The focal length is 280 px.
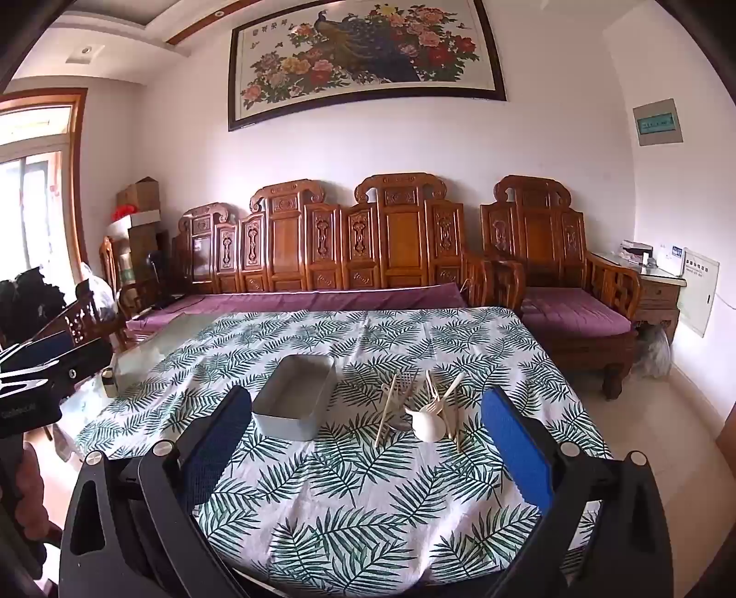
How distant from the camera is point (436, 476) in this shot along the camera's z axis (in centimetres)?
35.7

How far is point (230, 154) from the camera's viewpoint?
62.98 inches

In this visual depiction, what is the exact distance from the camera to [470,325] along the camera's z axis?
81.2 centimetres

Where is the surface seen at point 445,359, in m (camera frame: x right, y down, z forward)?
(0.191, 0.118, 0.660)

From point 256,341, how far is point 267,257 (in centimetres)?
102.2

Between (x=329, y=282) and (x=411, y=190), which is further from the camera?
(x=329, y=282)

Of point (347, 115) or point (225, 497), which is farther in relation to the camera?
point (347, 115)

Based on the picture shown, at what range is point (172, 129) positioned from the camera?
156.7cm

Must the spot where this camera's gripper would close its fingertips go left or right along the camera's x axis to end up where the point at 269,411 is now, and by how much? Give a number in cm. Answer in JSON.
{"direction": "left", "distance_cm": 19.3}

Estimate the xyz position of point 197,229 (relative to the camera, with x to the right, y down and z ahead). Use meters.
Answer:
(-1.249, -0.599, 1.774)

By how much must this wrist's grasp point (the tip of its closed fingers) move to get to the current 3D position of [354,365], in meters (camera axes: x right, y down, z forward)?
(-0.028, 0.093, 0.540)

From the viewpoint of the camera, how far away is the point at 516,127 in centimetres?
126.5

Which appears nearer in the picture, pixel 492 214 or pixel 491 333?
pixel 491 333

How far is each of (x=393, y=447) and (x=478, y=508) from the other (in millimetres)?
175

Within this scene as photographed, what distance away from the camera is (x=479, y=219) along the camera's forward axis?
151.2 centimetres

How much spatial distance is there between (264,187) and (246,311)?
0.826 m

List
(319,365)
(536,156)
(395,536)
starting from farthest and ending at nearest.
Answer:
(536,156), (319,365), (395,536)

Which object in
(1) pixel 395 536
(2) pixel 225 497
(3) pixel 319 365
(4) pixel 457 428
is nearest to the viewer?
(1) pixel 395 536

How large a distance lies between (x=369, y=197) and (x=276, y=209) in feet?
1.942

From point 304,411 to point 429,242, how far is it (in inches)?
49.08

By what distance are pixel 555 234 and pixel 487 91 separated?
96.2cm

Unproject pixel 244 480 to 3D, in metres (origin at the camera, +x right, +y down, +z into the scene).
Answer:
(-0.191, 0.266, 0.355)

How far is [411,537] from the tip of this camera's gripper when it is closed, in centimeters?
28.7

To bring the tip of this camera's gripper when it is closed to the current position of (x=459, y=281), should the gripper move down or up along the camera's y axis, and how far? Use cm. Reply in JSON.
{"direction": "up", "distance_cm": 19.8}

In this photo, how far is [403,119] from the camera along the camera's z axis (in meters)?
1.383

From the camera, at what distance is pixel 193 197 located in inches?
68.65

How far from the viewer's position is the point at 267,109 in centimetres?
144.2
